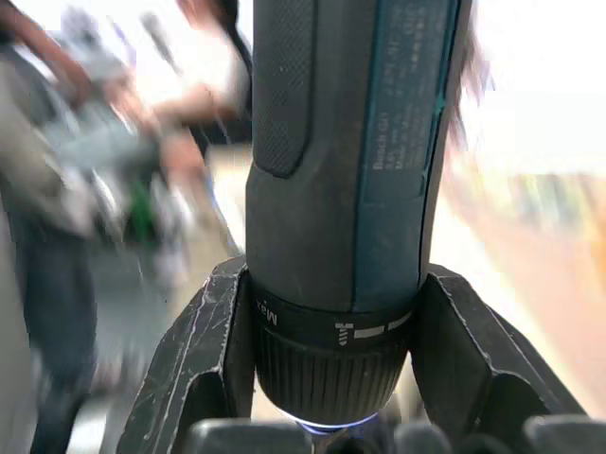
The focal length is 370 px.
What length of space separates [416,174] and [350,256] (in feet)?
0.057

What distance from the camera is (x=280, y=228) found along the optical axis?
0.215ft

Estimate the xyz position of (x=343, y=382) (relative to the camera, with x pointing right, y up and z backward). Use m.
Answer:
(0.008, -0.033, -0.076)

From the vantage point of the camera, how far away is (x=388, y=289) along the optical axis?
0.223ft

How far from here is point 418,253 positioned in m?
0.069

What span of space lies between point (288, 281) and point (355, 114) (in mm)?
31

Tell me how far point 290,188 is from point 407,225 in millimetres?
21

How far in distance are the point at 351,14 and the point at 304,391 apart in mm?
71

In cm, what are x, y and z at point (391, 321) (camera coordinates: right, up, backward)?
(1.7, -1.9, -7.2)

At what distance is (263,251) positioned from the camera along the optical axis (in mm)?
70

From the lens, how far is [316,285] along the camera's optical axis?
2.59 inches

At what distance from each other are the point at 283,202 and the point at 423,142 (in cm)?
2.5

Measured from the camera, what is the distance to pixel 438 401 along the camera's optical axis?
7.2 centimetres

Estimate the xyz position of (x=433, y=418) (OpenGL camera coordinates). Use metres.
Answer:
(0.026, -0.040, -0.075)

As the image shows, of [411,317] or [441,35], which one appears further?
[411,317]

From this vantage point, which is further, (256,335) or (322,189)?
(256,335)

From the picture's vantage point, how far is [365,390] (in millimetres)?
79

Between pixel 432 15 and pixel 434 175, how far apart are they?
2.5 centimetres

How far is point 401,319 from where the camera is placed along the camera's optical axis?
74 millimetres

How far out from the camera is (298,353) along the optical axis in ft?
0.241
